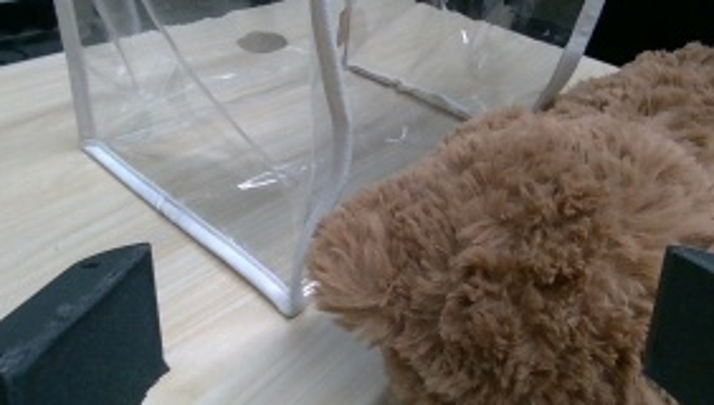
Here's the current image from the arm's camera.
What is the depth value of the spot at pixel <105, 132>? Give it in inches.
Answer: 14.7in.
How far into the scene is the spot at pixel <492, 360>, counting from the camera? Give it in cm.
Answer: 13.8cm.
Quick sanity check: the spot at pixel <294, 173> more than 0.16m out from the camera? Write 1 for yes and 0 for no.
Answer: 1
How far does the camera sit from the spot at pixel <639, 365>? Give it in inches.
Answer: 4.8in.
